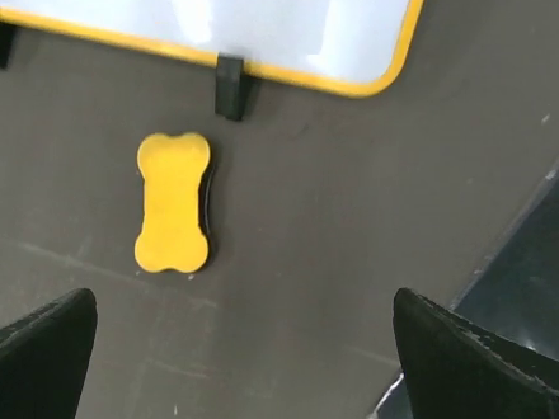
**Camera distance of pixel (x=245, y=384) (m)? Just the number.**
0.26

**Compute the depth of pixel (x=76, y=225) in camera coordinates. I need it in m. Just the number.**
0.28

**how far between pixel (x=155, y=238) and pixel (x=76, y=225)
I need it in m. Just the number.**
0.05

